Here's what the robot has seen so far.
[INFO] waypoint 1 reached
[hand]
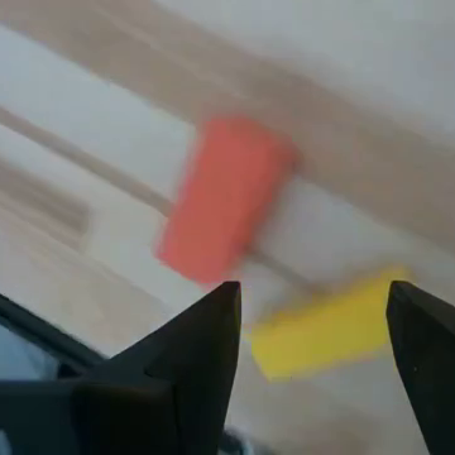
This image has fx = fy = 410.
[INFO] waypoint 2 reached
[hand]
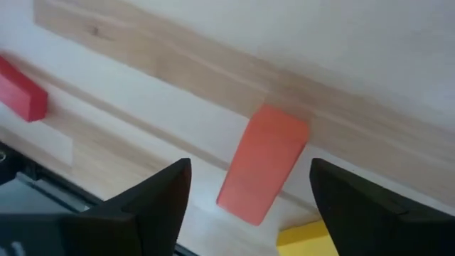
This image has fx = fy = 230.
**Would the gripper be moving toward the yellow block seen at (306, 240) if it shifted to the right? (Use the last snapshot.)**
Yes.

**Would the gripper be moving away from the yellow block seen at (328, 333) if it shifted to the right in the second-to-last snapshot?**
No.

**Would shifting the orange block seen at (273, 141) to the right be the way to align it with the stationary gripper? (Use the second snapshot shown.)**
No.

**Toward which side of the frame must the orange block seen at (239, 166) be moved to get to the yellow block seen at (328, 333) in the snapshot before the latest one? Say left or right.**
right

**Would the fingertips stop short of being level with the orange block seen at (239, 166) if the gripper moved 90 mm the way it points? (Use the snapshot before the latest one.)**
No.

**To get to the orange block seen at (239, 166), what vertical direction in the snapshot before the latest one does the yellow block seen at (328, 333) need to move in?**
up

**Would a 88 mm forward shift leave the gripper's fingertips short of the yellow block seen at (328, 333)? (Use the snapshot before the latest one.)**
No.

